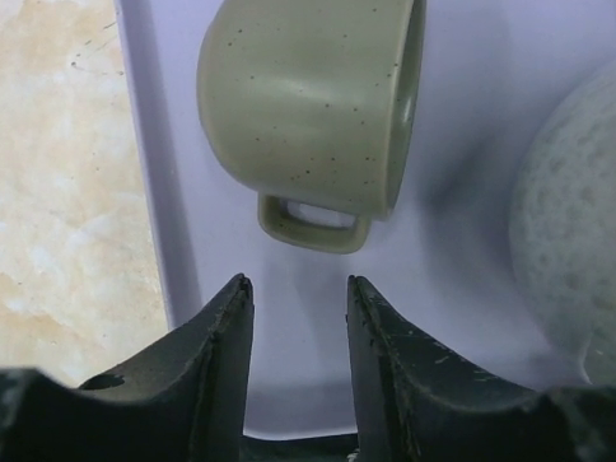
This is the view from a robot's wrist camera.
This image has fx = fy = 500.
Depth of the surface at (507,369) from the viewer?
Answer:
Approximately 16.3 cm.
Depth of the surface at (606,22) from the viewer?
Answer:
Approximately 15.7 cm.
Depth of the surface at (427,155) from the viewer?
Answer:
Approximately 16.7 cm.
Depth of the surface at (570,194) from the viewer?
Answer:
Approximately 10.2 cm.
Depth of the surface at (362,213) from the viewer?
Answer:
Approximately 12.9 cm.
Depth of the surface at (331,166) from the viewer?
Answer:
Approximately 11.6 cm.
